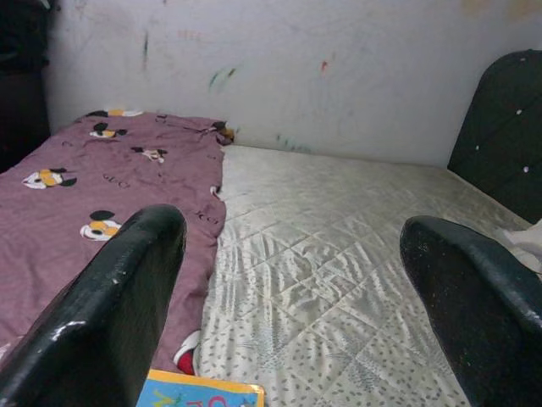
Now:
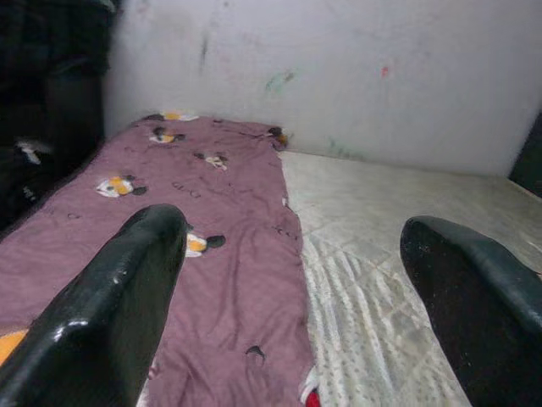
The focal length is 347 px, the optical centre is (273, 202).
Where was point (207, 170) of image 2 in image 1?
[141, 163]
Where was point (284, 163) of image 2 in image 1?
[226, 156]
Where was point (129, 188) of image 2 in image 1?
[58, 180]
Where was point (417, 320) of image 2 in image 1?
[316, 292]
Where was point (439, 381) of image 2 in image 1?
[319, 343]
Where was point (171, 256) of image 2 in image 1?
on the gripper
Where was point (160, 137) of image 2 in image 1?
[101, 132]
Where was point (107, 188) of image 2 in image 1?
[35, 180]
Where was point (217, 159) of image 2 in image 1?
[154, 152]
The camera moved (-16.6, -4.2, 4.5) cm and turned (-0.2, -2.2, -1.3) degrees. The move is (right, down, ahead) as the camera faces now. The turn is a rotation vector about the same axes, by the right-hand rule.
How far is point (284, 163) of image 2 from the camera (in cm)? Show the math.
In image 1: (226, 156)
Lens distortion: small
With the camera's turn undone = (226, 156) rotated by (0.2, 2.2, 1.3) degrees = (241, 154)
Parallax in x = 241 - 284 = -43 px
Pixels from centre = 241 - 273 = -32 px
Depth = (focal length × move right - pixels from centre × move ahead) / parallax = (347 × (-16.6) - (-32) × 4.5) / (-43) = (-5760.2 - (-144)) / (-43) = -5616.2 / (-43) = 130.6 cm
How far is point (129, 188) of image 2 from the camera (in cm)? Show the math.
In image 1: (58, 180)
Lens distortion: small
With the camera's turn undone = (58, 180) rotated by (0.2, 2.2, 1.3) degrees = (77, 175)
Parallax in x = 77 - 129 = -52 px
Pixels from centre = 77 - 273 = -196 px
Depth = (focal length × move right - pixels from centre × move ahead) / parallax = (347 × (-16.6) - (-196) × 4.5) / (-52) = (-5760.2 - (-882)) / (-52) = -4878.2 / (-52) = 93.8 cm
